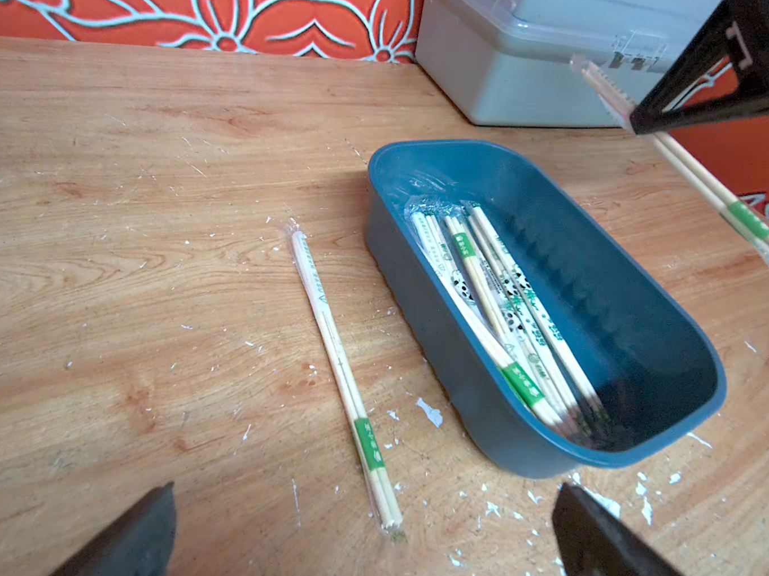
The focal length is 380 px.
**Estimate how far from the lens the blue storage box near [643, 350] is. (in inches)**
10.5 in

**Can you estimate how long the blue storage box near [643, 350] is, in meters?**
0.250 m

